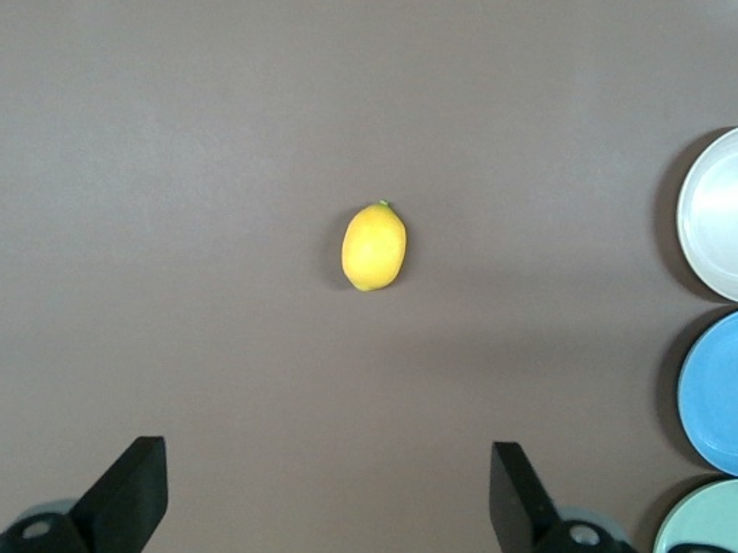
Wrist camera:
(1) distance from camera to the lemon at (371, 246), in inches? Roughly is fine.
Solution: 21 inches, roughly.
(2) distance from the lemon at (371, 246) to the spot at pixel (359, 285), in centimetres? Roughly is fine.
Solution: About 4 centimetres apart.
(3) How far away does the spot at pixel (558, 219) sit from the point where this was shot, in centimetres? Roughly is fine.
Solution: About 60 centimetres.
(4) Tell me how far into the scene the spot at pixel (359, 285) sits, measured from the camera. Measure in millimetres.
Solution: Its depth is about 553 millimetres.
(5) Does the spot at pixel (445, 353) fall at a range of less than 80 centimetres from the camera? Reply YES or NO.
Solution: YES
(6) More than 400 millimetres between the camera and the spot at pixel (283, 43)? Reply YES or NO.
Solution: YES
